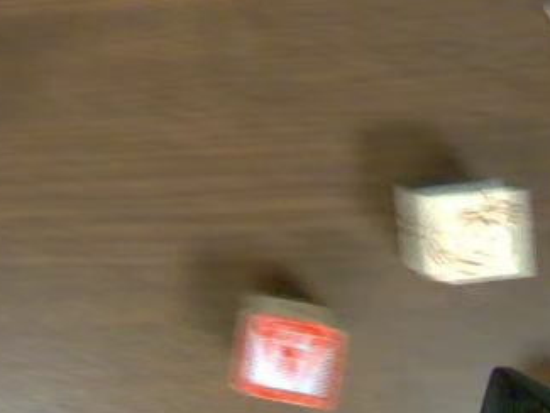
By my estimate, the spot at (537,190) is 228 millimeters from the camera.
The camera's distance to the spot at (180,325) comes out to 227 millimeters.
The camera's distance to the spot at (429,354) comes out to 232 millimeters.
